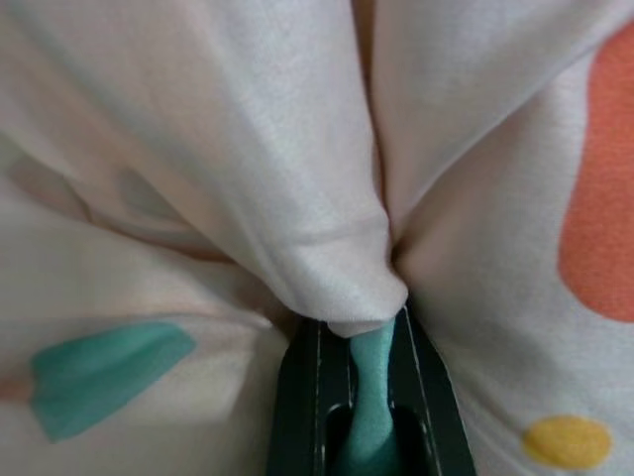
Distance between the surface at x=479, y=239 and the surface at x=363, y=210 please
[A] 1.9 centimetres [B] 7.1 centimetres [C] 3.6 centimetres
A
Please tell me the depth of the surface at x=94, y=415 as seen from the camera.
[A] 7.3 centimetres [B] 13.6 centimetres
A
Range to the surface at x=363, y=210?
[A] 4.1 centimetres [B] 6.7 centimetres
B
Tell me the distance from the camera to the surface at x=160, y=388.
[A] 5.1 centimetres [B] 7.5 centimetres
B
